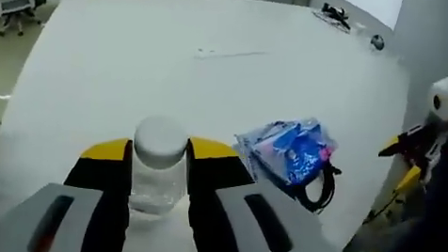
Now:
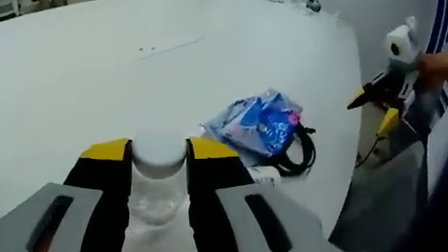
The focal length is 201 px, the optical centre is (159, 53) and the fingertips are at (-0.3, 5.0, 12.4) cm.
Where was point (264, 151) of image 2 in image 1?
[285, 178]
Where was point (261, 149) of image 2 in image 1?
[283, 175]
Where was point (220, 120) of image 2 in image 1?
[255, 136]
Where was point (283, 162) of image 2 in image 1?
[300, 195]
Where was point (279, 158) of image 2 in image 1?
[296, 190]
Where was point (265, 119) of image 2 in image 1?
[297, 147]
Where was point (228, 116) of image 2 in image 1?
[264, 133]
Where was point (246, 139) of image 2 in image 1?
[272, 161]
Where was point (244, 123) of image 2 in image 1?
[276, 145]
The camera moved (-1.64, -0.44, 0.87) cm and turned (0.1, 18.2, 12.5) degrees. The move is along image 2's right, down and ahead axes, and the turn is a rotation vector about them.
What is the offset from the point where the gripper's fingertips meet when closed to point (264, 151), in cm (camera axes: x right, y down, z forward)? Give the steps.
In image 1: (285, 178)
Lens distortion: too large to triangulate
Depth ≈ 23.5 cm
Right of the camera ≈ 15.3 cm
Down from the camera ≈ 14.3 cm
Offset = (right, down, depth) - fingertips = (15.3, 14.3, 23.5) - (-0.3, 5.0, 12.4) = (15.6, 9.3, 11.1) cm
Between the fingers? no
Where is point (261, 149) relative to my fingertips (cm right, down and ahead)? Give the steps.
In image 1: (283, 175)
Lens distortion: too large to triangulate
Depth ≈ 24.0 cm
Right of the camera ≈ 14.8 cm
Down from the camera ≈ 14.0 cm
Offset = (right, down, depth) - fingertips = (14.8, 14.0, 24.0) - (-0.3, 5.0, 12.4) = (15.1, 9.0, 11.6) cm
Between the fingers? no
